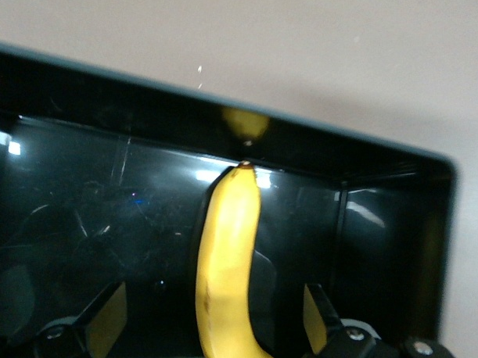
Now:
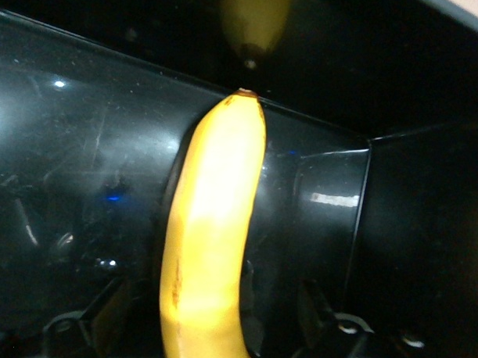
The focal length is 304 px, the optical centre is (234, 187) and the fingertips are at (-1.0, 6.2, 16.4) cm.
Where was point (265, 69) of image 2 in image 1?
[259, 146]
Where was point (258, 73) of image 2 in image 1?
[254, 148]
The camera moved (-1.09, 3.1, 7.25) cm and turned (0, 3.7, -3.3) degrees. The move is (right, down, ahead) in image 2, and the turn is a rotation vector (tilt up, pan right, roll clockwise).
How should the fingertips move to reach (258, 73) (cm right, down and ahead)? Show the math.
Same point in image 1: (254, 148)
Lens distortion: small
With the camera's turn undone = (254, 148) rotated by (0, -3.7, 3.3) degrees = (237, 149)
Shift in y = 149 − 73 = 76 px
Pixels from centre = 149 − 187 = -38 px
Depth = (focal length × move down − pixels from centre × move ahead) / shift = (304 × 3.1 − (-38) × 7.25) / 76 = (942.4 − (-275.5)) / 76 = 1217.9 / 76 = 16.0 cm
Right of the camera = (x − centre x) × depth / focal length = (258 − 234) × 16.0 / 304 = 1.3 cm
Down from the camera = (y − centre y) × depth / focal length = (73 − 187) × 16.0 / 304 = -6.0 cm
From the fingertips = (right, down, depth) − fingertips = (1.3, -6.0, 16.0) − (-1.0, 6.2, 16.4) = (2.3, -12.2, -0.4) cm
Between the fingers? no
